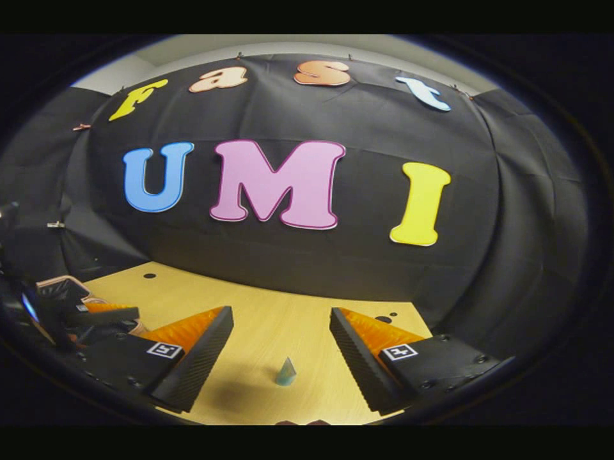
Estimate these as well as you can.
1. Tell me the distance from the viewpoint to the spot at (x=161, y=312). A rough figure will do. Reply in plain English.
Looking through the camera, the spot at (x=161, y=312) is about 39 centimeters away.
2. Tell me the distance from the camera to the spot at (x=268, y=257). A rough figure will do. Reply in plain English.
The z-distance from the camera to the spot at (x=268, y=257) is 59 centimeters.
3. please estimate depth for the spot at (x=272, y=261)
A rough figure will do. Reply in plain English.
The image puts the spot at (x=272, y=261) at a depth of 59 centimeters.
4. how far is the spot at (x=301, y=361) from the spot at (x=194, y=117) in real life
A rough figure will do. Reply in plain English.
The 3D distance between the spot at (x=194, y=117) and the spot at (x=301, y=361) comes to 88 centimeters.
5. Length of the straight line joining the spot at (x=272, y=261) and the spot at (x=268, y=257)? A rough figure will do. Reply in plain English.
The vector from the spot at (x=272, y=261) to the spot at (x=268, y=257) has a length of 2 centimeters.
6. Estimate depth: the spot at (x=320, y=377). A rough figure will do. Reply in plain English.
The spot at (x=320, y=377) sits 27 centimeters from the camera.
